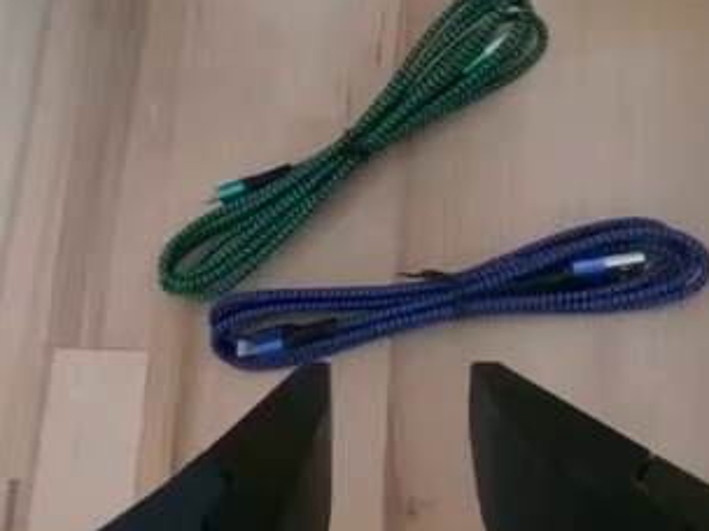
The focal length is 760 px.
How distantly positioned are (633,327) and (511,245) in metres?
0.048

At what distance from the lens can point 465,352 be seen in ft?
0.851

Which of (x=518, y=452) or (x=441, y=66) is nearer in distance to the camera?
(x=518, y=452)

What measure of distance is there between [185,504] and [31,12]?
1.081 feet

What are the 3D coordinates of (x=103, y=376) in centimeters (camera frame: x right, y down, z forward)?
(-9.7, 4.3, 28.8)

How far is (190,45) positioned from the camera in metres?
0.313

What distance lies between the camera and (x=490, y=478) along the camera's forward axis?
0.093 m

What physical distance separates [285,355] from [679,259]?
0.134 meters

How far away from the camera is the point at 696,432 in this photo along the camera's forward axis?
0.238 metres

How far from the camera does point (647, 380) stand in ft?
0.803

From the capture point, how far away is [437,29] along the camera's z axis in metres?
0.270

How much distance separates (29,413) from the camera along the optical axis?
0.958 ft

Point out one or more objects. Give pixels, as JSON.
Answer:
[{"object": "blue cable", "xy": [460, 292]}, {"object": "green cable", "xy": [355, 140]}]

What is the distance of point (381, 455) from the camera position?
0.846 feet

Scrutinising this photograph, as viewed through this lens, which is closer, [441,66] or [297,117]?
[441,66]

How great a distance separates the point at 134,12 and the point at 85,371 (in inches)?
6.06

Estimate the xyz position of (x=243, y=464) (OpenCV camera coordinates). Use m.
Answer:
(-0.011, 0.019, 0.073)

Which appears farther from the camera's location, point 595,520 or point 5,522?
point 5,522
